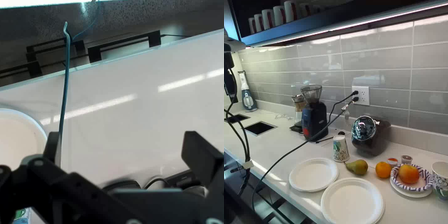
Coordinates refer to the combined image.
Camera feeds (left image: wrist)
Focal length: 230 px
| lens-to-white counter at (128, 109) distance (centimeters) | 61.0 |
| the spot at (15, 126)–the spot at (47, 20) distance (centimeters) | 102.7 |
| the spot at (15, 126) z distance from camera (centimeters) | 52.7 |
